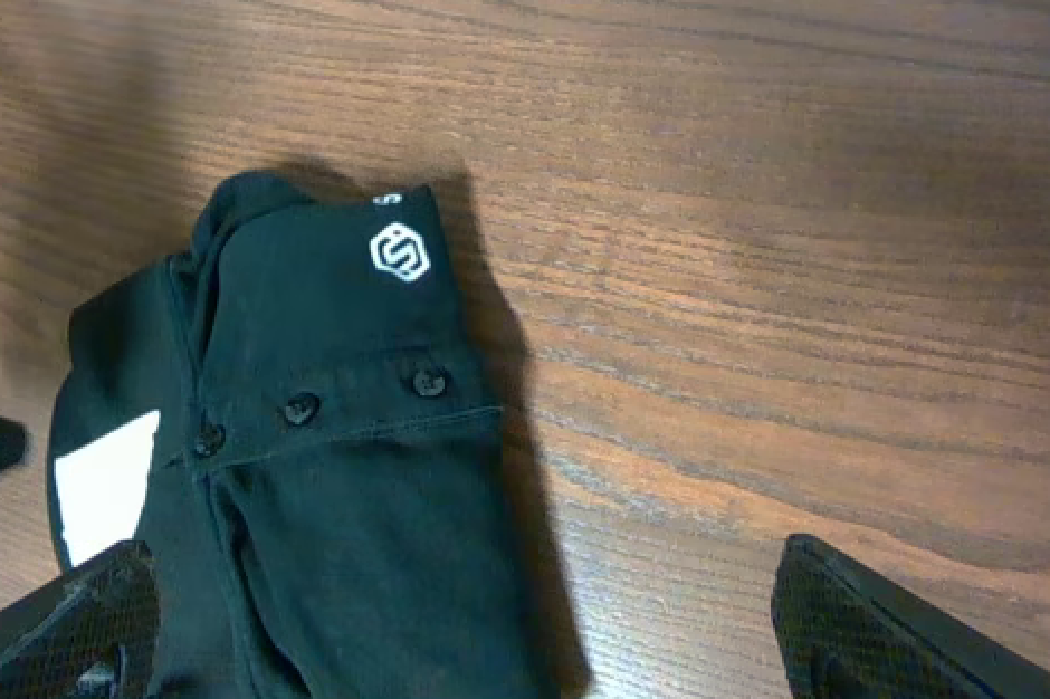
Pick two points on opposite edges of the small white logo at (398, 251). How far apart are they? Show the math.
True size ≈ 2.2 cm
Endpoints: (379, 232), (420, 273)
Size in the image = √((420 - 379)² + (273 - 232)²) = 58 px
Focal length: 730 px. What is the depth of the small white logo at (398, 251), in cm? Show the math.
Depth = focal length × true size / size in the image = 730 × 2.2 / 58 = 27.7 cm
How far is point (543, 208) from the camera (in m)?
0.308
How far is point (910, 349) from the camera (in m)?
0.264
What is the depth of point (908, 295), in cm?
26.7
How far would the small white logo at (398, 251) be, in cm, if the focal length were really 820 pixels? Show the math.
Depth = focal length × true size / size in the image = 820 × 2.2 / 58 = 31.1 cm
